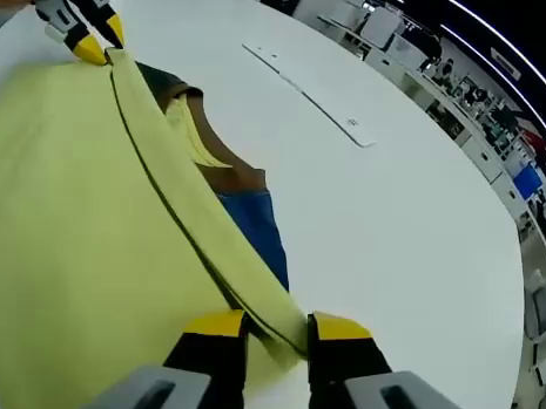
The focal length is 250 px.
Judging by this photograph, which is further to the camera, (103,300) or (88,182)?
(88,182)

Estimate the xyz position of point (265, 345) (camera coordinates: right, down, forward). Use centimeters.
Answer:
(-0.4, 7.3, 11.3)

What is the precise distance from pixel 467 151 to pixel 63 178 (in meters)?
2.24

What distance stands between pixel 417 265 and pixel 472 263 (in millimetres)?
151

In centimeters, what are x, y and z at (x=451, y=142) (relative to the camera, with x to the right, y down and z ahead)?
(56.6, -19.3, 62.0)

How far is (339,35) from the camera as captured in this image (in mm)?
2263

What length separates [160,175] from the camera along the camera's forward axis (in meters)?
0.14

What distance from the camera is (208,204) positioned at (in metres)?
0.14

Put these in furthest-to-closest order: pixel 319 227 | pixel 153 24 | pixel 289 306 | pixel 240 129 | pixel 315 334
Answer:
pixel 153 24 > pixel 240 129 > pixel 319 227 > pixel 289 306 > pixel 315 334

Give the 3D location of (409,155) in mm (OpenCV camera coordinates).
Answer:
(223, -80, 357)

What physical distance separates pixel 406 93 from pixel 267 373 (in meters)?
2.58

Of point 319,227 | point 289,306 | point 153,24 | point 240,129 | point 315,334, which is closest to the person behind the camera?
point 315,334

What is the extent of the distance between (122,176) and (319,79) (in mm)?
387

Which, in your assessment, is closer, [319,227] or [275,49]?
[319,227]

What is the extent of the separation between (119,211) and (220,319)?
8.2cm

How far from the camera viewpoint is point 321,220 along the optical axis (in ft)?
0.62

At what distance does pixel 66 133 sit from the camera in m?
0.13

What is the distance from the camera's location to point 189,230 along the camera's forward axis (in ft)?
0.43

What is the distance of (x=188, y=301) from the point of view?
11.1 cm

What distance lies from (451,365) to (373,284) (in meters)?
0.12

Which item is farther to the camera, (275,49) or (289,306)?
(275,49)

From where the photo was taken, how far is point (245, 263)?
12.7 cm

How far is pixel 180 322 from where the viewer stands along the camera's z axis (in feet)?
0.34
